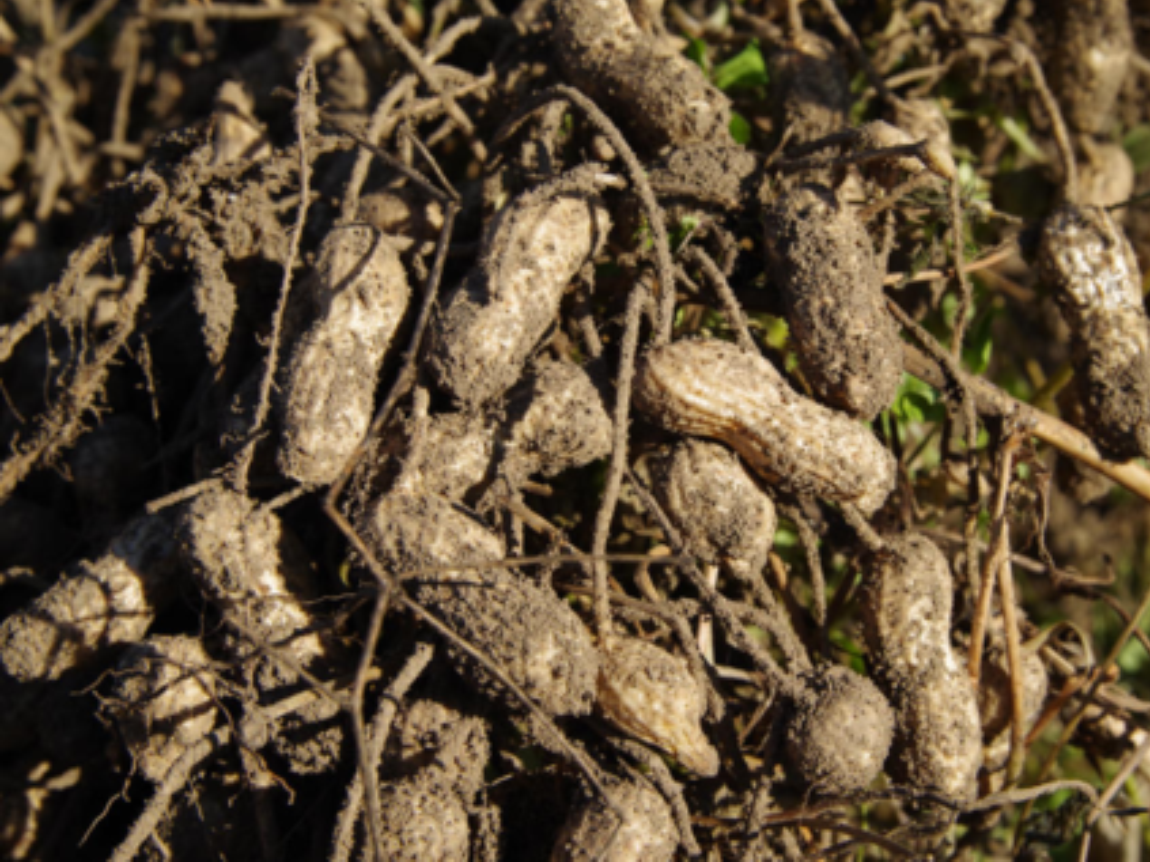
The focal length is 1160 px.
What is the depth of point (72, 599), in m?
0.163
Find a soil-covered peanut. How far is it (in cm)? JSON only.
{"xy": [922, 667], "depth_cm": 16.4}
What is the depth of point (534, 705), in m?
0.148
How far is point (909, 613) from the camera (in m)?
0.165
